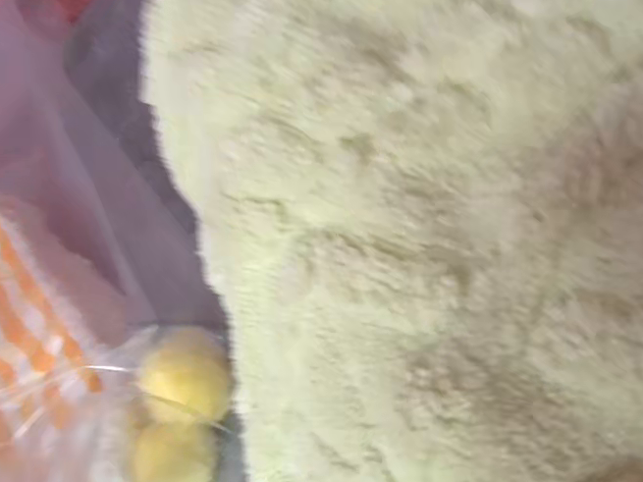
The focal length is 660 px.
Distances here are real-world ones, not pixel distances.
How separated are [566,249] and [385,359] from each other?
0.058 meters

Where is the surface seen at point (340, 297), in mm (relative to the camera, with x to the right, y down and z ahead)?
(6, 16, 191)

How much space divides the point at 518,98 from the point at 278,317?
97 millimetres

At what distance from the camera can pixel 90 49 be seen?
542mm

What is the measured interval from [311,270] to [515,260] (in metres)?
0.063

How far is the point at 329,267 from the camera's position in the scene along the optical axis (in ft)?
0.636

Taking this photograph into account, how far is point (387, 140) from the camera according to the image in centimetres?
18.7

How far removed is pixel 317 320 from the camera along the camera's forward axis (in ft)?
0.649

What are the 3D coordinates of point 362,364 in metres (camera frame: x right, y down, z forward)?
(0.013, 0.033, 0.187)

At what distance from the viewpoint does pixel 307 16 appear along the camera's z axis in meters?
0.206

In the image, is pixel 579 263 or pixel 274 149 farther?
pixel 274 149

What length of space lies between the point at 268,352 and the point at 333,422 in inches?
1.43

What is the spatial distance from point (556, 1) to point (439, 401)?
0.098m

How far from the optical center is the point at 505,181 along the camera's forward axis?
167 mm

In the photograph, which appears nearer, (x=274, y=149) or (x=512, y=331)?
(x=512, y=331)

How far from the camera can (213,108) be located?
0.230 meters

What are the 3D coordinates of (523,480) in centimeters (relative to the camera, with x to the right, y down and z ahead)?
(4.8, 5.3, 14.9)

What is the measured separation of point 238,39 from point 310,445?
123mm

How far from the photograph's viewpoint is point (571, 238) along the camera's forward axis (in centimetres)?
15.3

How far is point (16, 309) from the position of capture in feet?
1.527
